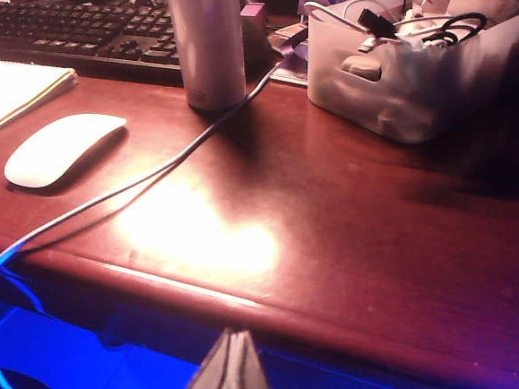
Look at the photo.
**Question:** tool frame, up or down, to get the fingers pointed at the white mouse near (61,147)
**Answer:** down

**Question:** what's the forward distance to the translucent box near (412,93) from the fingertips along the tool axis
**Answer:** 26.5 cm

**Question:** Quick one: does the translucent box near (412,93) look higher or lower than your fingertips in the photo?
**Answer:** higher

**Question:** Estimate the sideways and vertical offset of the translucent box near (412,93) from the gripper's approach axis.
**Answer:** right 12.0 cm and down 2.6 cm

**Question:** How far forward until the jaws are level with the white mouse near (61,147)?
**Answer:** 25.7 cm

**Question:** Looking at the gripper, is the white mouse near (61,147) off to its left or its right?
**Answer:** left

